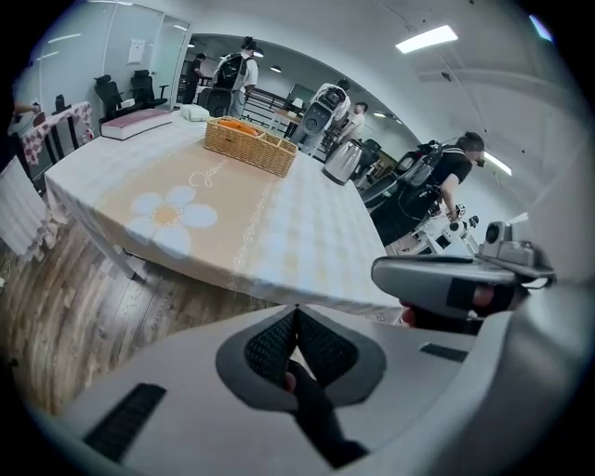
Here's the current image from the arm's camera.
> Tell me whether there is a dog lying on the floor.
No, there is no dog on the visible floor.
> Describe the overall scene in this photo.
A wide-angle view shows an indoor workspace with a cloth-covered table holding several objects, including a woven basket and a metallic kettle. Several people stand in the background, some with equipment on their backs, near office chairs and glass partitions. Part of a gripper fills the bottom of the view.
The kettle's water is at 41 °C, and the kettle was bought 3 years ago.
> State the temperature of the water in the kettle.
41 °C
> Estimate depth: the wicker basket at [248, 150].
About 383 millimetres
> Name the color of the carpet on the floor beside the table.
It's not carpet; the floor looks like wood planks.
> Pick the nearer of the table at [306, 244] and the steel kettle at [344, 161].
The table
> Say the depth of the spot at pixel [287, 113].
About 2103 millimetres
